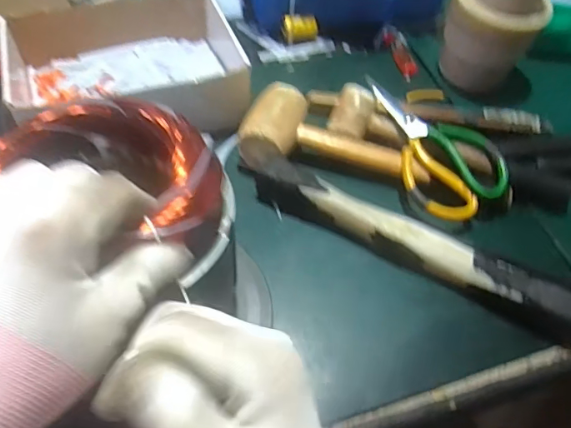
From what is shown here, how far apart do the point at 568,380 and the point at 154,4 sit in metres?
1.00

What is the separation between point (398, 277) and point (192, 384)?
1.011 ft

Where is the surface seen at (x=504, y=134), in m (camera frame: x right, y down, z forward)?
(0.256, -0.092, 0.569)

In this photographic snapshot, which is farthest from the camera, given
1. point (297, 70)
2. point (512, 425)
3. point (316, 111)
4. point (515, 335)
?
point (512, 425)

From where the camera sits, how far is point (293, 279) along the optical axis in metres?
0.47

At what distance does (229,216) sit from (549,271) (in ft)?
1.10

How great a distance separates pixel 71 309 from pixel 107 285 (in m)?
0.02

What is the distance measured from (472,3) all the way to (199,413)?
22.58 inches

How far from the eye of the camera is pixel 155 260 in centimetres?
25.6

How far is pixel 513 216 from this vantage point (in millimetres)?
514

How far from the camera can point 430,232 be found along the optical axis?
1.500 ft

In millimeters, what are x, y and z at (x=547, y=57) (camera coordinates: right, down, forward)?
(394, -235, 736)

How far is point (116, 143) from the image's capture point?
350 mm

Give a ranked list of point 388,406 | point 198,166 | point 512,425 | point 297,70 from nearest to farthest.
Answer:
point 198,166 < point 388,406 < point 297,70 < point 512,425

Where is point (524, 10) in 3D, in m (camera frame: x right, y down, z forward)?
(0.274, -0.233, 0.562)

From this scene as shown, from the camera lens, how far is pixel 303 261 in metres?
0.47

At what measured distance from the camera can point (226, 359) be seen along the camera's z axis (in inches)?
7.46

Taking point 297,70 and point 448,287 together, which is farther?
point 297,70

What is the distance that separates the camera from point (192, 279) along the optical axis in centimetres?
29.2

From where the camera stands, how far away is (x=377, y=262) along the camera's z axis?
0.47 metres

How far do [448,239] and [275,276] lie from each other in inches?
6.49

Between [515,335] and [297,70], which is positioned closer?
[515,335]

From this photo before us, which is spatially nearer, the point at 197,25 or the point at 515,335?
the point at 515,335
